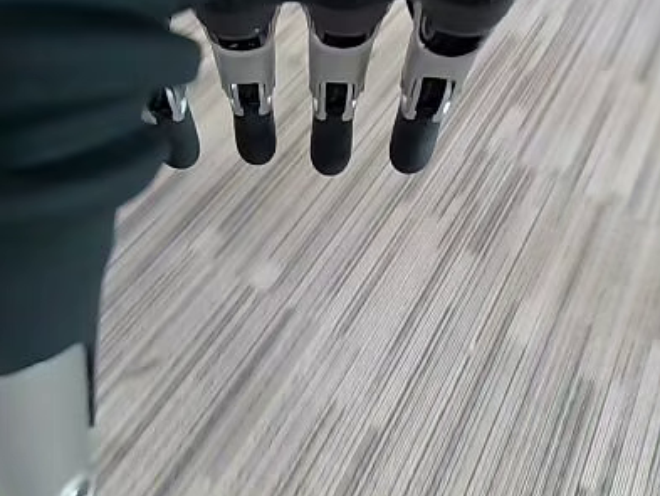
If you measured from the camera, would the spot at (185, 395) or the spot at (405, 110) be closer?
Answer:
The spot at (405, 110) is nearer the lens.
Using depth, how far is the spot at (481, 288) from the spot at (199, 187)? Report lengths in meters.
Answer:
Looks like 0.437 meters.
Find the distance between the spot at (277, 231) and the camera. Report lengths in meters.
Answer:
0.764 meters.
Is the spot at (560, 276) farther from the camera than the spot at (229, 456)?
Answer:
Yes
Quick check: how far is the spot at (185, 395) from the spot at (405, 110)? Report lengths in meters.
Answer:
roughly 0.534 meters
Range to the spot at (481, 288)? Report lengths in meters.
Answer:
Estimated at 0.741 meters.
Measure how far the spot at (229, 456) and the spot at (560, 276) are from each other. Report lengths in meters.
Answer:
I'd say 0.511 meters.
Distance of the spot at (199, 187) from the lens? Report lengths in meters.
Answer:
Somewhere near 0.798 meters.
